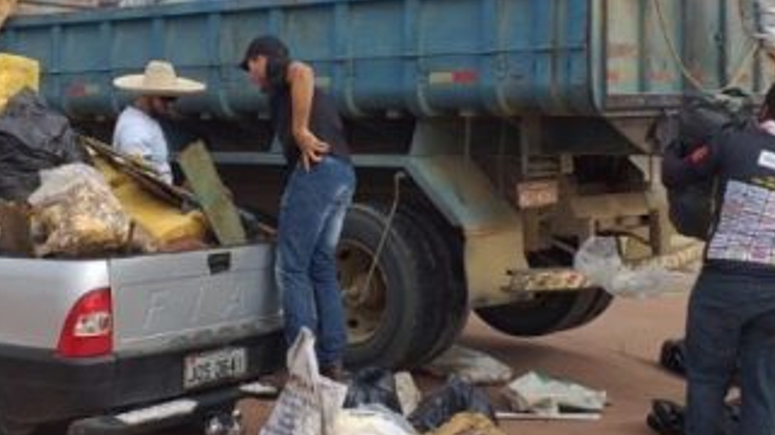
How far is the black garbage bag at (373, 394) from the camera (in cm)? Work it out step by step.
Edge pixels: (343, 405), (401, 405)
Actual size ≈ 24.6 cm
Size in pixels = 401 - 343 = 58 px
Focal length ≈ 1300 px
Depth = focal length × actual size / size in pixels = 1300 × 24.6 / 58 = 551.4 cm
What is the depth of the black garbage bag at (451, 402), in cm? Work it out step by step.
Edge pixels: (408, 420), (493, 404)
Actual size ≈ 35.7 cm
Size in pixels = √((493 - 408)² + (420 - 404)²) = 86 px
Depth = focal length × actual size / size in pixels = 1300 × 35.7 / 86 = 539.7 cm
